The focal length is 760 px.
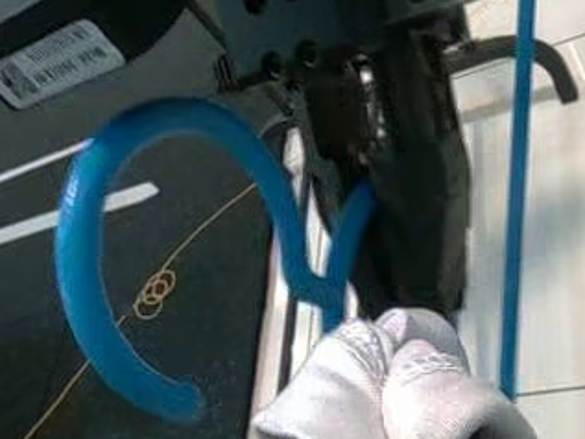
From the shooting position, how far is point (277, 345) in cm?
109.3

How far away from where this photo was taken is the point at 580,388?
2.702 ft

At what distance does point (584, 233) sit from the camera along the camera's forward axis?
3.042 feet

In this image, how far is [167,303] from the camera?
1.255m

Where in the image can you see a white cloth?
(393, 406)
